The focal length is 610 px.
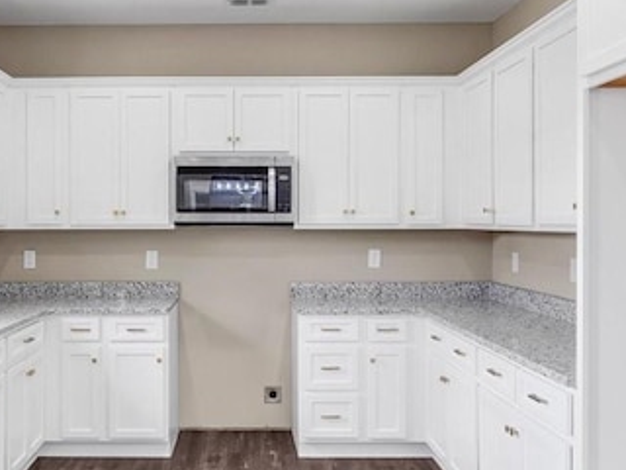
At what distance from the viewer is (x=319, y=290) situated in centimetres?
429

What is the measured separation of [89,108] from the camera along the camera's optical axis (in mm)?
3858

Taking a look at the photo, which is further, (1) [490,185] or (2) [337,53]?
(2) [337,53]

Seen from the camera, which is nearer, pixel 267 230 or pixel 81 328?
pixel 81 328

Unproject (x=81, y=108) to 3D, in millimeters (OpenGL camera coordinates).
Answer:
(-1538, 833, -3850)

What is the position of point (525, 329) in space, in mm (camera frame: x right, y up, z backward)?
(1047, -483, -3252)

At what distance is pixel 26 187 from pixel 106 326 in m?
1.11

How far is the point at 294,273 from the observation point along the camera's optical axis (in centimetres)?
430

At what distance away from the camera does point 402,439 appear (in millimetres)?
3827

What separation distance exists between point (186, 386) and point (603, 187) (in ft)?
9.91

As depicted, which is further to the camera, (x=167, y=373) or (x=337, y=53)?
(x=337, y=53)

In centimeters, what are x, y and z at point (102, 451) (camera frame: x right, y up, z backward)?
(-133, -136, -364)

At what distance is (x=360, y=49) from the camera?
439 centimetres

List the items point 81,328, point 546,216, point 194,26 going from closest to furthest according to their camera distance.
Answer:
point 546,216
point 81,328
point 194,26

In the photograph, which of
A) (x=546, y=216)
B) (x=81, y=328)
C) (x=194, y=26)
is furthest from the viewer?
(x=194, y=26)

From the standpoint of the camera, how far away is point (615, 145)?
215 centimetres

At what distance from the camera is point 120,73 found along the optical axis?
4173 millimetres

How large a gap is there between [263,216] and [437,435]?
167cm

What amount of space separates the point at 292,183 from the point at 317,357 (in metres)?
1.11

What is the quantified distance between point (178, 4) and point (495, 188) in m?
2.23

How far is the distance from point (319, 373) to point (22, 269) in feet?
7.22

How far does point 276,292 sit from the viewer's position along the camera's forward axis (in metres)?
4.29

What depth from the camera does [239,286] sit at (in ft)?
14.0
